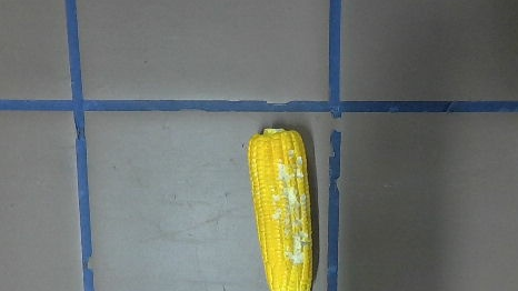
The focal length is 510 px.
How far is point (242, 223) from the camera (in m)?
0.50
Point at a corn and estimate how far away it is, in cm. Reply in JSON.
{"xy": [276, 151], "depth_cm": 44.9}
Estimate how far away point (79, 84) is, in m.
0.48
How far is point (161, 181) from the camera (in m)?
0.49
